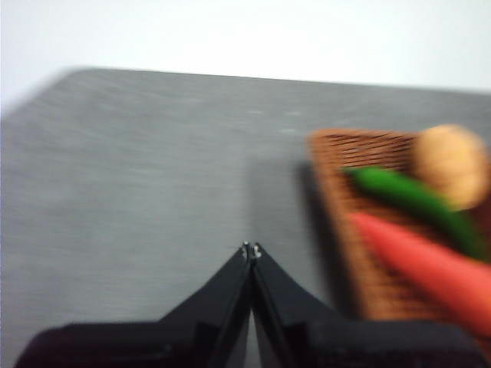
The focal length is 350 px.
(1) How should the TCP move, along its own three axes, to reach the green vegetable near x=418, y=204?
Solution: 16.1 centimeters to the right; 6.4 centimeters down; 19.4 centimeters forward
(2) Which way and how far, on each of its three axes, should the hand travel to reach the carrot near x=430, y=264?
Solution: 13.3 centimeters to the right; 7.6 centimeters down; 10.9 centimeters forward
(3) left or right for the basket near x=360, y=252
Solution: right
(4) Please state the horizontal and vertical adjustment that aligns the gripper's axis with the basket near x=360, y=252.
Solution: 7.2 centimeters to the right; 5.0 centimeters down
